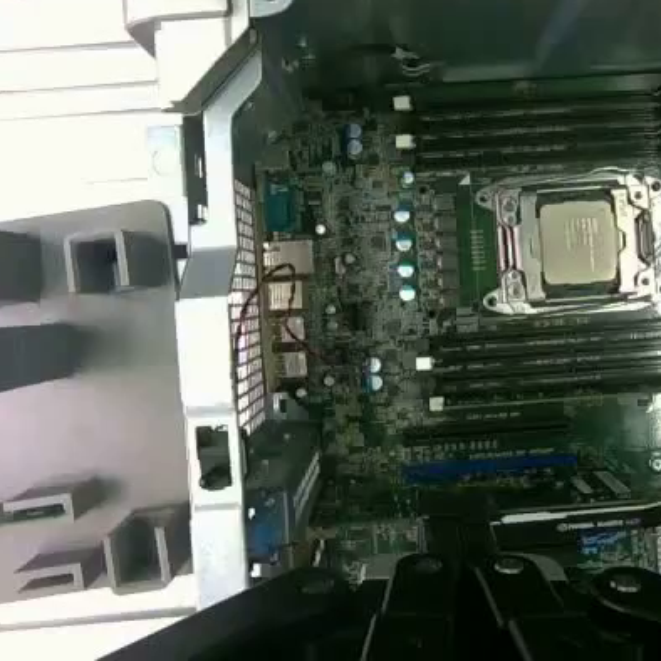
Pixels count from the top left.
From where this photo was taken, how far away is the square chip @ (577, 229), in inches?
around 14 inches
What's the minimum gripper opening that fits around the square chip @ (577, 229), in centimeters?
around 4 centimeters
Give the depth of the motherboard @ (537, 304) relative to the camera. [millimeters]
around 354 millimeters
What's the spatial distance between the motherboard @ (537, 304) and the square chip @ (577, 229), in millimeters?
around 45 millimeters
